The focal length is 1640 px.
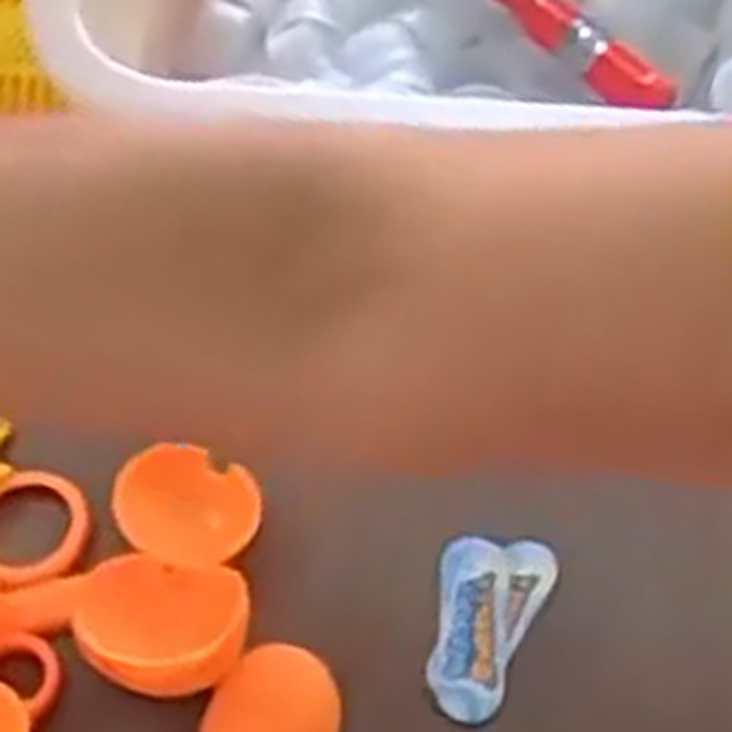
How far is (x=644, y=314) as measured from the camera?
0.297 metres

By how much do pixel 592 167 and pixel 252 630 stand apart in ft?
0.649

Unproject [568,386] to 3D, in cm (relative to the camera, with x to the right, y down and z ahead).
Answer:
(3.8, 0.4, 31.1)

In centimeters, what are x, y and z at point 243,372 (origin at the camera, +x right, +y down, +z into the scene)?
(-2.5, 0.1, 34.3)

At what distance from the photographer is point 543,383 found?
0.314 metres

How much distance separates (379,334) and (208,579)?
0.139 metres

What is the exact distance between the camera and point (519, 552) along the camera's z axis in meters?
0.469

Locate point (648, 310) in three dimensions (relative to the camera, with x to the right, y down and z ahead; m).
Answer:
(0.051, -0.010, 0.297)

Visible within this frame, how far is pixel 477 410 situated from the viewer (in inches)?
12.81

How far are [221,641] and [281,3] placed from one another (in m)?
0.235

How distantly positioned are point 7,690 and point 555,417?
19.0 cm

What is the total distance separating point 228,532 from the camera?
1.506ft

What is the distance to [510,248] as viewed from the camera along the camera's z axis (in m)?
0.311

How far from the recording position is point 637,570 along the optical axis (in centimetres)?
47.1

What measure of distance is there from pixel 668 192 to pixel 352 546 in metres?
0.202

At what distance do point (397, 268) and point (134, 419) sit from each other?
0.078 meters

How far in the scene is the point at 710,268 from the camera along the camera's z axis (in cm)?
28.7

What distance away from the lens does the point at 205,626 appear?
438 millimetres
